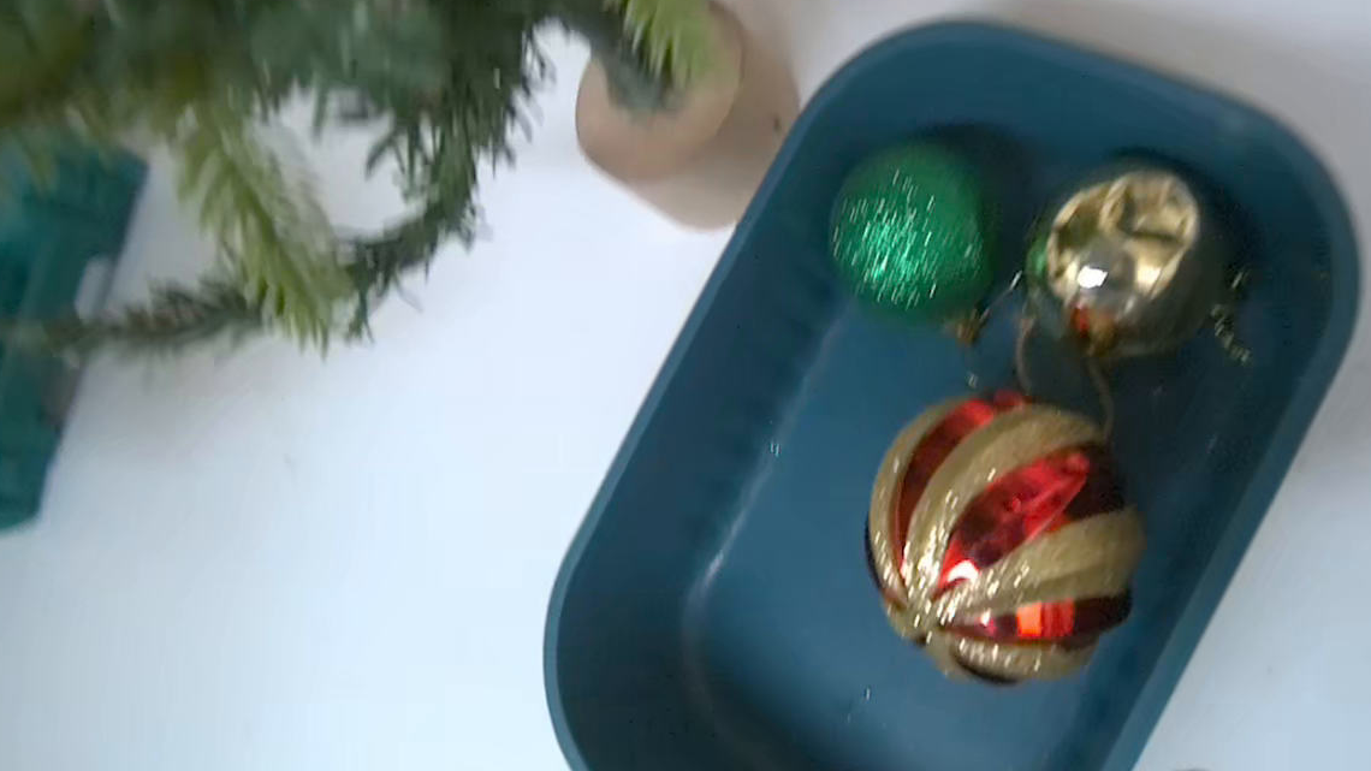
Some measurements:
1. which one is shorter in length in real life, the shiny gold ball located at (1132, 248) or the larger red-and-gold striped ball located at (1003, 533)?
shiny gold ball
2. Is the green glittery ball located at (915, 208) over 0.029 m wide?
Yes
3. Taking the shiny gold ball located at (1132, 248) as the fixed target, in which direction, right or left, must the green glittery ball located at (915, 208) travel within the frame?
right
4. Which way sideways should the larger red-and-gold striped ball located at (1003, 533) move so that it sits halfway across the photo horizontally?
left
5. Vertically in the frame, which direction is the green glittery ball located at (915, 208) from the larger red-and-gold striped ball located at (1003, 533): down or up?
up
